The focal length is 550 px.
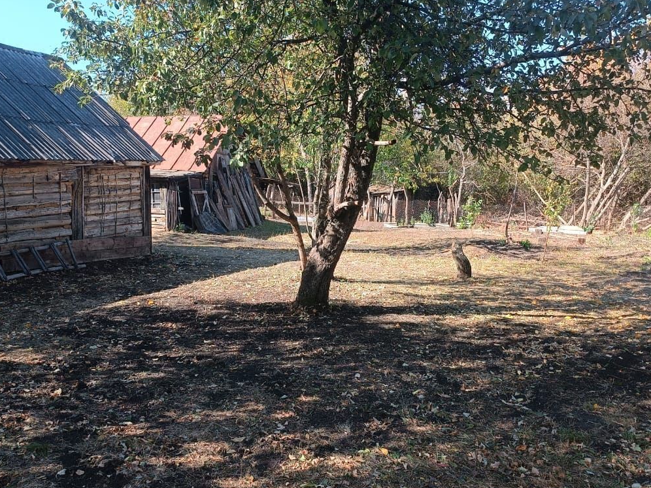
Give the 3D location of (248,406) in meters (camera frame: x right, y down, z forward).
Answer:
(-0.71, 1.50, 5.14)

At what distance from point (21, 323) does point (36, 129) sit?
5.43 m

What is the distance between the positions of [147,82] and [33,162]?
5577mm

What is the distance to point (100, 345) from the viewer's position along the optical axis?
22.7 feet

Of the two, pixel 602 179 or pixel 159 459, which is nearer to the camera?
pixel 159 459

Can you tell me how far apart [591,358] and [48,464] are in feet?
19.4

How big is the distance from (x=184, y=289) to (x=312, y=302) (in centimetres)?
326

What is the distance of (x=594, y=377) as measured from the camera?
6.02m

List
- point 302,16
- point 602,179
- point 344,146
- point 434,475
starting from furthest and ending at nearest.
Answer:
1. point 602,179
2. point 344,146
3. point 302,16
4. point 434,475

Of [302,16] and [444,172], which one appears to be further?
[444,172]

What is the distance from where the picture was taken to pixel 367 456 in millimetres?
4266

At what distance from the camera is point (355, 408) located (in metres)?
5.14

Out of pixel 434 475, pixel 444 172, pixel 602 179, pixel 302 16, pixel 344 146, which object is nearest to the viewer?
pixel 434 475

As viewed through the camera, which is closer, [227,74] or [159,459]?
[159,459]

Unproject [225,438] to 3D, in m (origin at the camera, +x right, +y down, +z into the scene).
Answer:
(-0.81, 1.58, 4.54)

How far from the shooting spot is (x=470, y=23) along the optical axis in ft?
18.9

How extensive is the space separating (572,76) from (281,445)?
5.05m

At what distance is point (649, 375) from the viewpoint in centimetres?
613

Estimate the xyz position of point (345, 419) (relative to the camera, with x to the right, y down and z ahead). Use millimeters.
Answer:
(181, 1562, 4907)

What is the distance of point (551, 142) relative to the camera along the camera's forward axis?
15.7 meters

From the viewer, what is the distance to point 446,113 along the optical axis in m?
5.69

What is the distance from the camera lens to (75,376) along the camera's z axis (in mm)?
5849

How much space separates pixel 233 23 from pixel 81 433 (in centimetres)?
462
